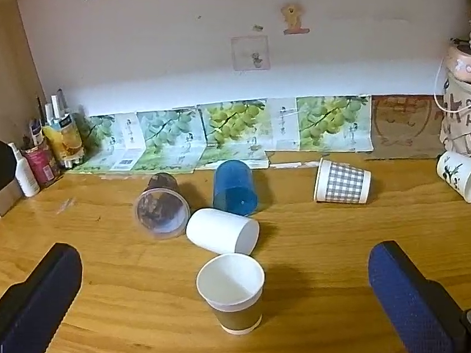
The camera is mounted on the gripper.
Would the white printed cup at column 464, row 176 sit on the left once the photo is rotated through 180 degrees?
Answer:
yes
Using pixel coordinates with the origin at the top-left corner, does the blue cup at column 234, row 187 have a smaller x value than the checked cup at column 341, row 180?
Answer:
yes
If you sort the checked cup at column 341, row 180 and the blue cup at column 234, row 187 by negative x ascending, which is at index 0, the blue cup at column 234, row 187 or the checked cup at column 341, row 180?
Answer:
the checked cup
